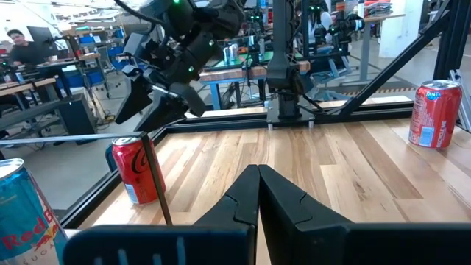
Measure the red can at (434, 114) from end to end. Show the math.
Real span: about 12.4 cm
Opposite edges: (428, 146), (441, 80)
Apparent span = sqrt((441 - 428)^2 + (146 - 80)^2) = 67 px
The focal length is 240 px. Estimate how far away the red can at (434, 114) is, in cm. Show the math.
Distance from the camera = focal length * real span / apparent span = 240 * 12.4 / 67 = 44.4 cm
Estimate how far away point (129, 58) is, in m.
0.35
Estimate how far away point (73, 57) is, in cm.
402.4
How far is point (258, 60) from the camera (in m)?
1.76
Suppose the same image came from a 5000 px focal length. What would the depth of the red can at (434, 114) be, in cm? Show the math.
Distance from the camera = focal length * real span / apparent span = 5000 * 12.4 / 67 = 925.4 cm
